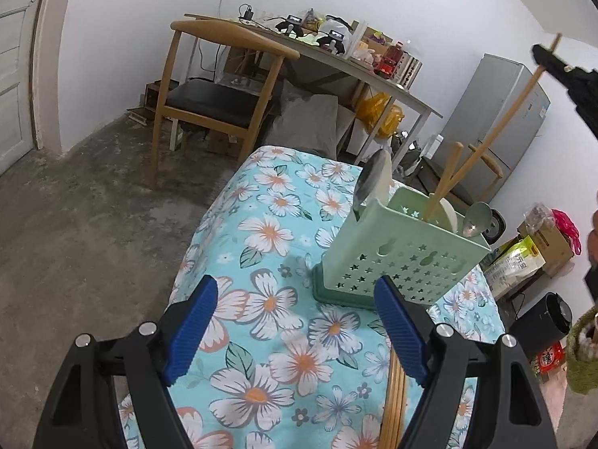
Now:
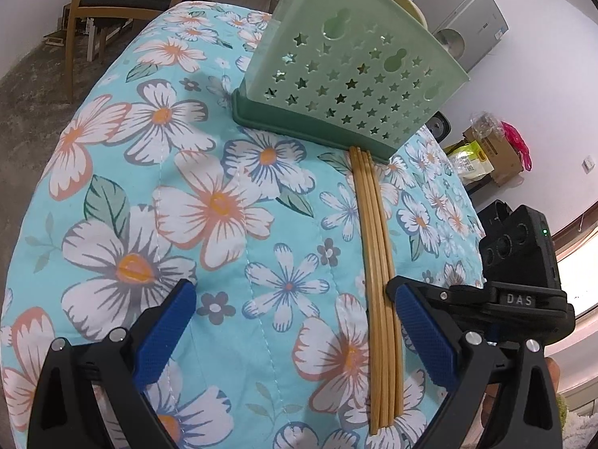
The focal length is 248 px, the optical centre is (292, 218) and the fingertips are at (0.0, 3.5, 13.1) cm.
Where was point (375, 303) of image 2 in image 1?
[387, 420]
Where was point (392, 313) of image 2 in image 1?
[397, 427]
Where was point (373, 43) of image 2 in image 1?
[412, 252]
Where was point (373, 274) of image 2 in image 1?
[390, 403]
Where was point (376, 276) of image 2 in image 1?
[391, 404]
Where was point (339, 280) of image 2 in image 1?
[367, 406]
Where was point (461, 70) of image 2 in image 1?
[481, 249]
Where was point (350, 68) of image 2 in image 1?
[395, 268]
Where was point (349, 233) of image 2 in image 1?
[380, 378]
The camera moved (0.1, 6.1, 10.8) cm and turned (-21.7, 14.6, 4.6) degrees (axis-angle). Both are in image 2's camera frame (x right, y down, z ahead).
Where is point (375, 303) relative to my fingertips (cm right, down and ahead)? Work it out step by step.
Match in image 1: (387, 420)
Lens distortion: too large to triangulate
Depth: about 14.7 cm
Right of the camera: about 5.4 cm
Down from the camera: about 5.5 cm
Offset = (right, down, depth) - fingertips = (5.4, 5.5, 14.7) - (0.0, 3.5, 13.1) = (5.4, 2.0, 1.6) cm
Is that point where the fingertips would close? no
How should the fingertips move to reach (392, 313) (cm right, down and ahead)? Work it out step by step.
Match in image 1: (397, 427)
Lens distortion: too large to triangulate
Depth: about 14.9 cm
Right of the camera: about 6.7 cm
Down from the camera: about 6.4 cm
Offset = (right, down, depth) - fingertips = (6.7, 6.4, 14.9) - (0.0, 3.5, 13.1) = (6.7, 2.9, 1.8) cm
Is that point where the fingertips would close? no
